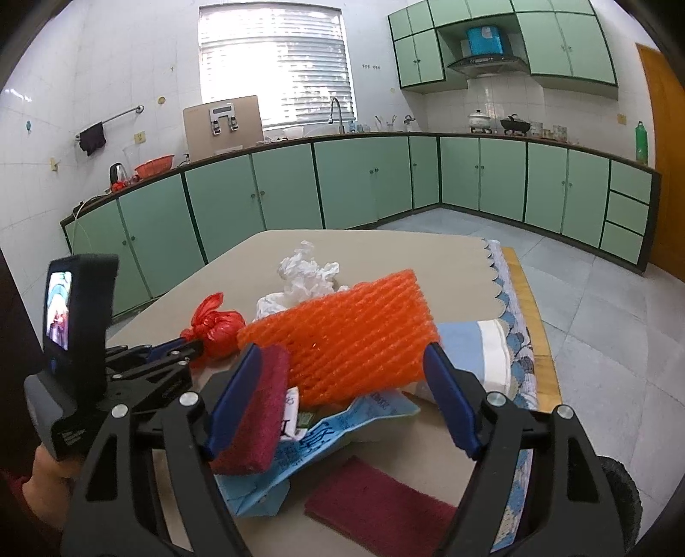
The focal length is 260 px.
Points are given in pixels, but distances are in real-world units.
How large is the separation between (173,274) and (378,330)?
5.482ft

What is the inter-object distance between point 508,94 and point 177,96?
2.935m

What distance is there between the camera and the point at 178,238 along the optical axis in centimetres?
135.2

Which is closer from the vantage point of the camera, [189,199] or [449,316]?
[449,316]

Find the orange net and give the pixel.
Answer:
(351,338)

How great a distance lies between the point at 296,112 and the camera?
6.313ft

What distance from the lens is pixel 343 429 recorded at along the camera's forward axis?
4.87 inches

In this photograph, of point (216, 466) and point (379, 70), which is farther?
point (379, 70)

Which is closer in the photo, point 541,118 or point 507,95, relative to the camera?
point 541,118

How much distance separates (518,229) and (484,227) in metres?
0.312

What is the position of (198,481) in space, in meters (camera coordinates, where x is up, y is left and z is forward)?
(-0.048, 0.035, 0.041)

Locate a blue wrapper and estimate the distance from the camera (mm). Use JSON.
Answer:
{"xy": [299, 459], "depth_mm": 108}

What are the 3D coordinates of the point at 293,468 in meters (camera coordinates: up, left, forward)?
(-0.092, 0.025, 0.102)

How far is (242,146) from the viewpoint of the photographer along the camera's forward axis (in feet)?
5.040

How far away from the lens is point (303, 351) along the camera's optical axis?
0.499 feet

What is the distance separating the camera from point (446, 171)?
89.08 inches

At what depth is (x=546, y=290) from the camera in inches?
41.55

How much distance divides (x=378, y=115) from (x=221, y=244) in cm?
201.8

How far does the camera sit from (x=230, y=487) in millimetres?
91
